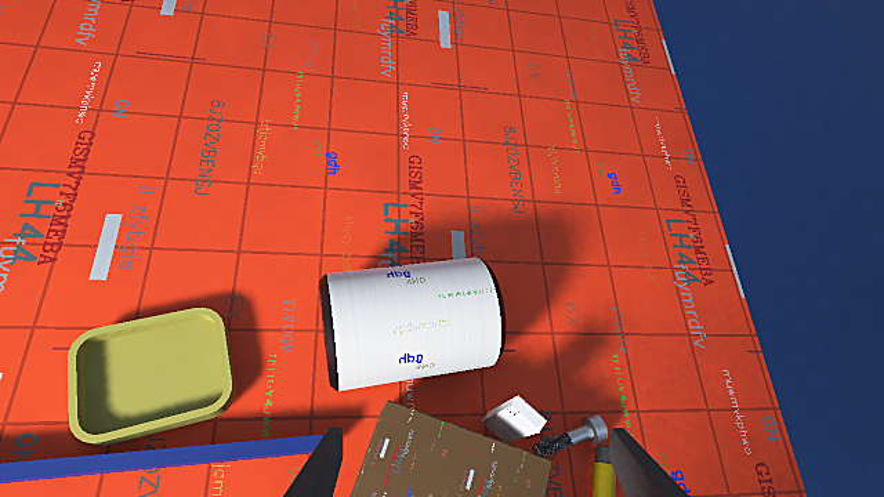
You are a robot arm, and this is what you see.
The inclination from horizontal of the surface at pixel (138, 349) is 0 deg.
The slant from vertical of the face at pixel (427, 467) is 90 deg.
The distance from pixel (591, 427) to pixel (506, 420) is 7.4 centimetres.
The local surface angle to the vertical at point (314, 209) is 90 deg.
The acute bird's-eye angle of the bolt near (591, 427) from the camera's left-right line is 20 deg.
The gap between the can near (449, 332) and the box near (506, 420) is 2.5 centimetres.
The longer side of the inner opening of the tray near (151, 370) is 8.0 centimetres.
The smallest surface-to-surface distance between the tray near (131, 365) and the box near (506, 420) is 16.4 centimetres.
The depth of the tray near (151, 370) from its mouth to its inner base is 1.2 centimetres.
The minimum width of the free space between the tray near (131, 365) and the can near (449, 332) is 5.9 centimetres.
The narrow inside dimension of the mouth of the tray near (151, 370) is 6.1 centimetres.
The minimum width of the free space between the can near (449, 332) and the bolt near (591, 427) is 6.0 centimetres.
